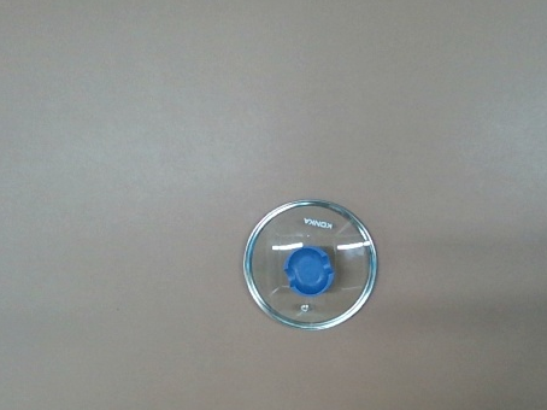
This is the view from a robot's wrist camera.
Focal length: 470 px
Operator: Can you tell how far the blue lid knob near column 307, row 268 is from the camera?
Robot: 22.2 inches
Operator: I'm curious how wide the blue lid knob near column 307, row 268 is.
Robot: 2.1 inches
